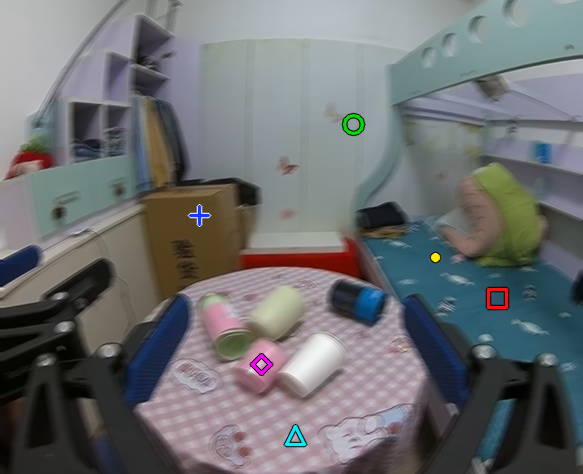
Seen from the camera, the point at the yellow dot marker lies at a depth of 1.380 metres.
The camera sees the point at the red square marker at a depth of 0.915 metres.
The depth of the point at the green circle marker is 1.728 metres.
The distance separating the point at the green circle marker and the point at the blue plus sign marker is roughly 1.249 metres.
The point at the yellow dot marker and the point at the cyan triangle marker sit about 1.396 metres from each other.
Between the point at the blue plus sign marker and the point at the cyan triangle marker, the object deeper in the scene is the point at the blue plus sign marker.
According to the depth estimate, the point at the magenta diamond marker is 0.341 metres from the camera.
